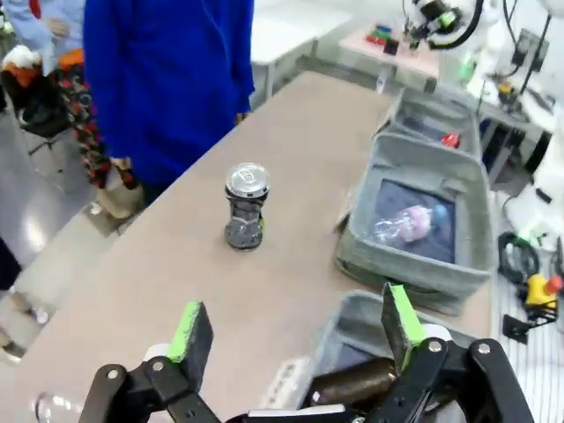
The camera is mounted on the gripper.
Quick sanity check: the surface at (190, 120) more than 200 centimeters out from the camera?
no
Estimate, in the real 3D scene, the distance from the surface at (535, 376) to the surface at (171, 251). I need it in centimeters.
~77.0 centimeters
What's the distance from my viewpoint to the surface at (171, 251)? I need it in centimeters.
The depth is 45.7 centimeters.
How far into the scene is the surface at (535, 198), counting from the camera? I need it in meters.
It's 0.665 meters away.
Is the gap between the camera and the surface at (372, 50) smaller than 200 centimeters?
yes
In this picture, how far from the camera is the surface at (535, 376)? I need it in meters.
Looks like 0.467 meters.
